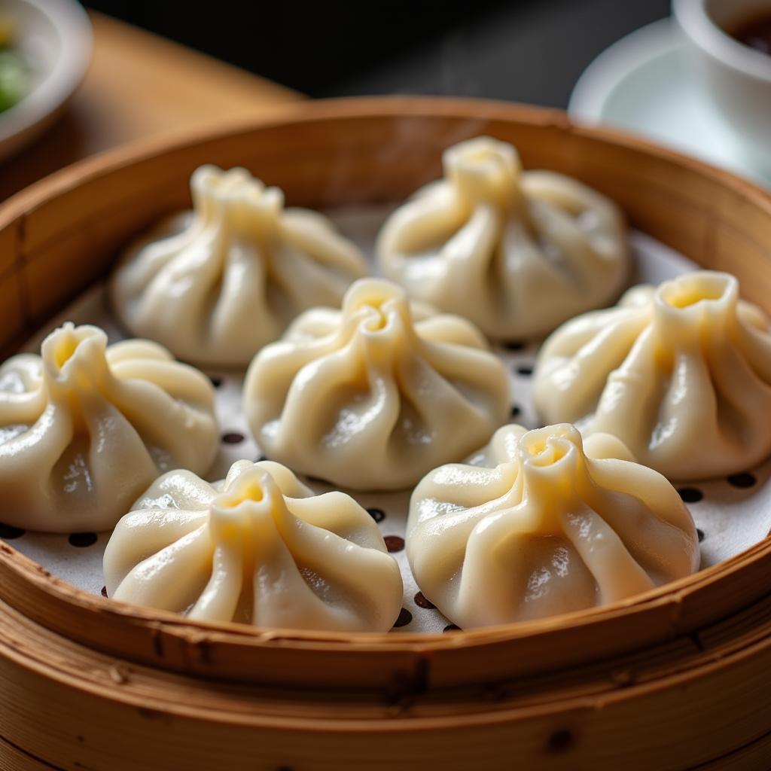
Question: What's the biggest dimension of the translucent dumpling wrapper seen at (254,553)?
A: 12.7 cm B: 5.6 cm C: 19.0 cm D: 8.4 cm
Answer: B

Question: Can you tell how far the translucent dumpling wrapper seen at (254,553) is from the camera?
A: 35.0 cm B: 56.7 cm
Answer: A

